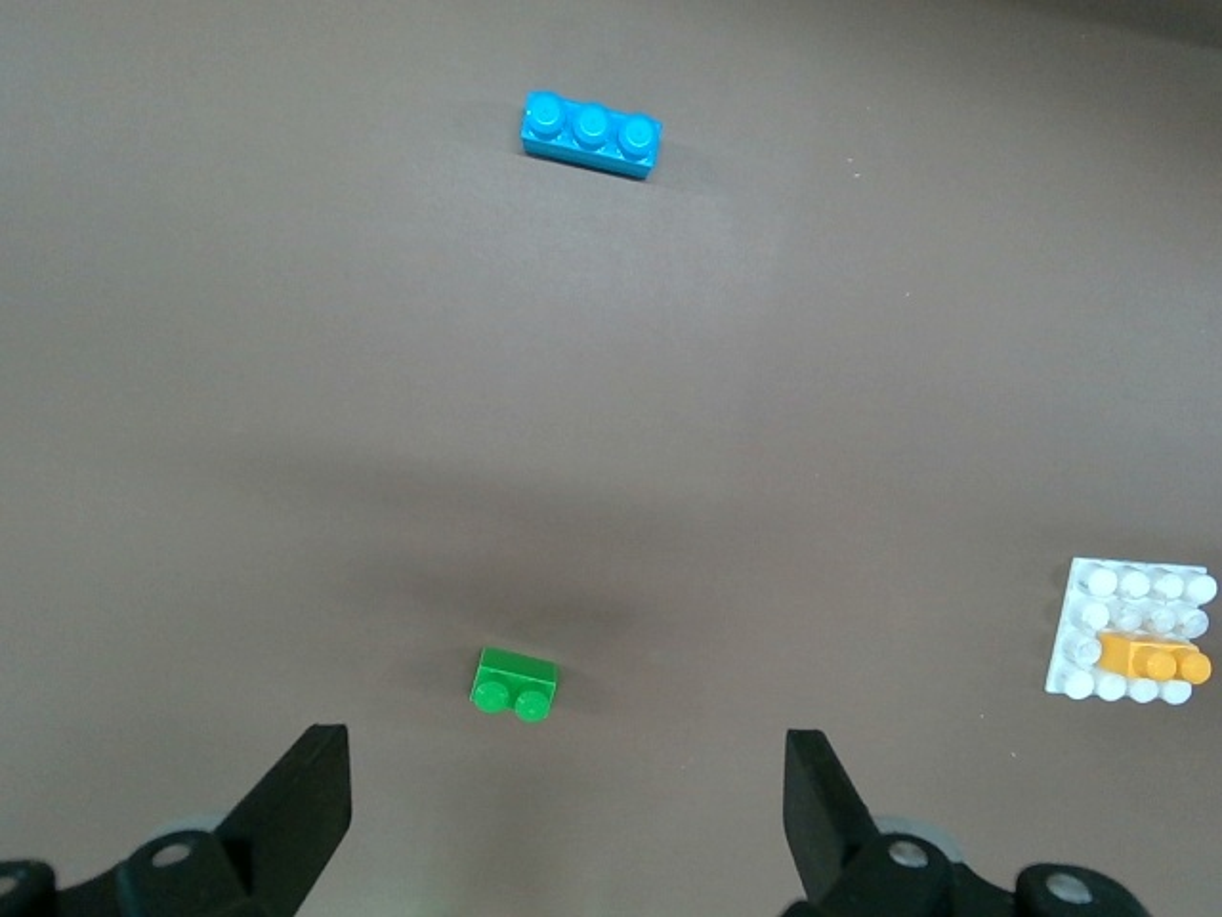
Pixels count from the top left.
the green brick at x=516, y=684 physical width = 5 centimetres.
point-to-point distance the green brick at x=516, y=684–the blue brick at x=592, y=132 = 41 centimetres.
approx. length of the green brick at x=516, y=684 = 6 centimetres.
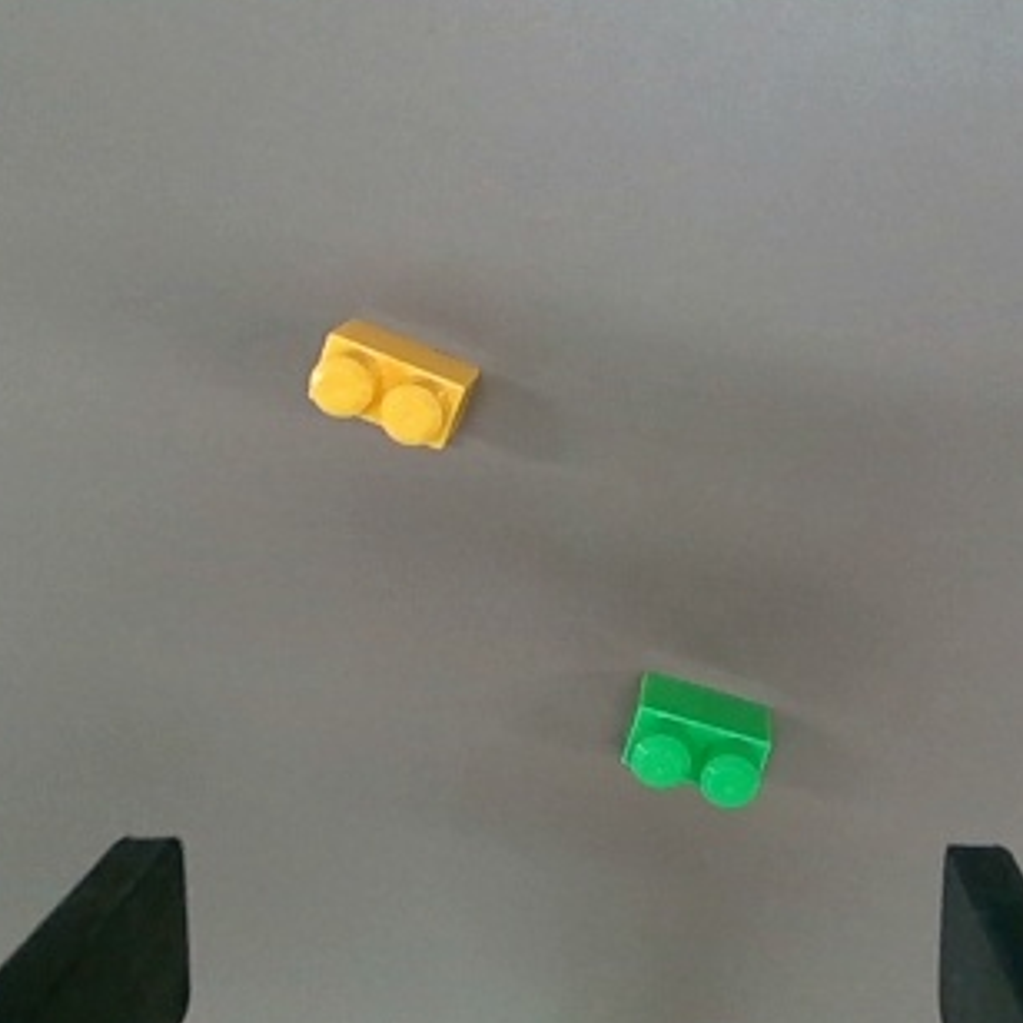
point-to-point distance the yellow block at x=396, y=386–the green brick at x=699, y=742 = 21 centimetres.
